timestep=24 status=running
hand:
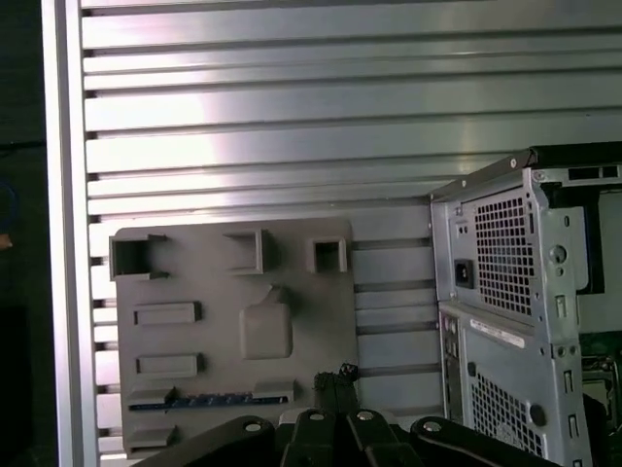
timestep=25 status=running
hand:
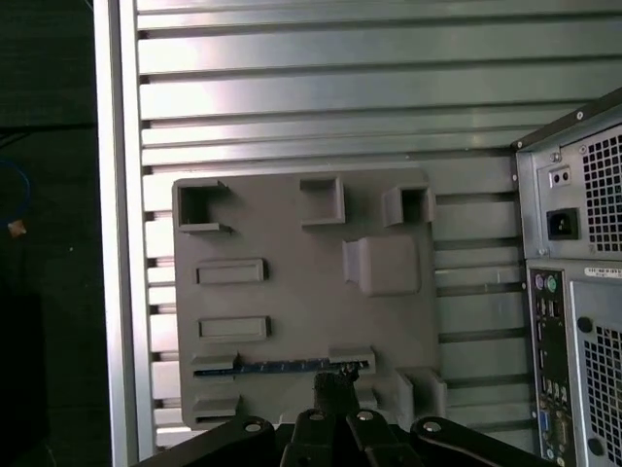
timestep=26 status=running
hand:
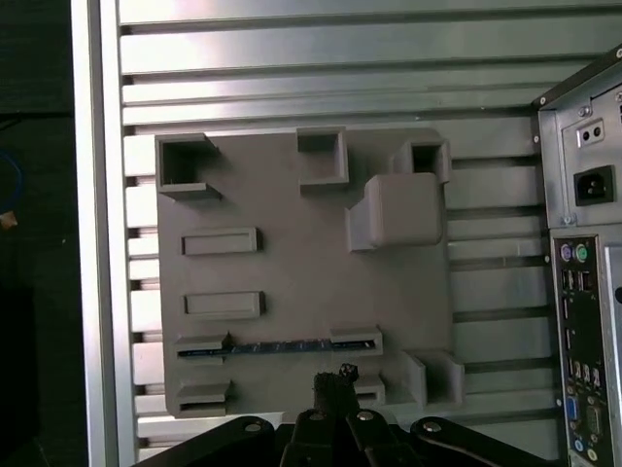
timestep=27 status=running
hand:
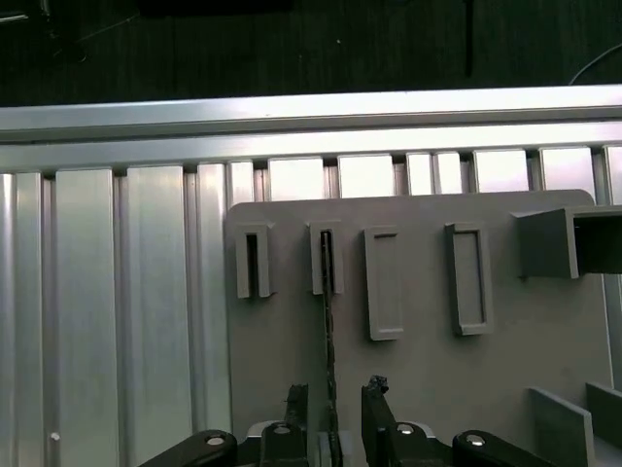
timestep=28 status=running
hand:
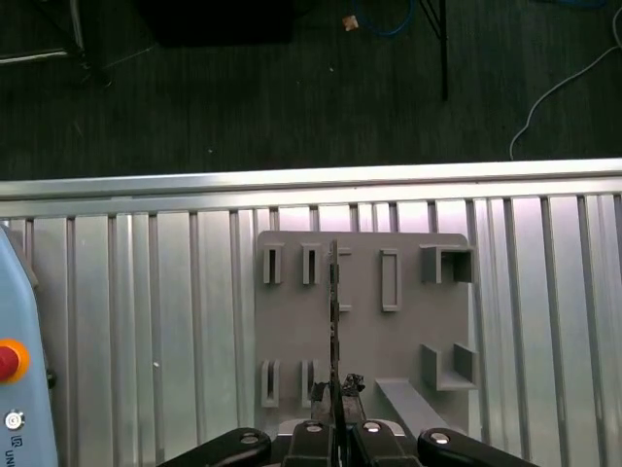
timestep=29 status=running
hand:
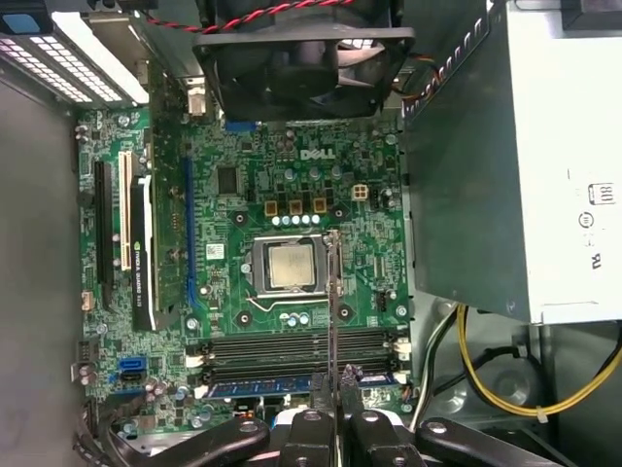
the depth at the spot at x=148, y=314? approx. 218 millimetres
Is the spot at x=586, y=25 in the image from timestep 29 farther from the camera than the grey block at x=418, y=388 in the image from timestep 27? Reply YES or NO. NO
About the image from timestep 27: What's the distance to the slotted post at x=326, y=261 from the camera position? approx. 184 millimetres
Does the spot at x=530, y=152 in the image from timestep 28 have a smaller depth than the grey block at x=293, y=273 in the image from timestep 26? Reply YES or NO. NO
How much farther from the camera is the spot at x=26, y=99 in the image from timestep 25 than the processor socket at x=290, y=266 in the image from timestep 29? 884 millimetres
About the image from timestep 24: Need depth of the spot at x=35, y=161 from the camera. approx. 1190 millimetres
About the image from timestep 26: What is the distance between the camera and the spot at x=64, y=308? approx. 1103 millimetres
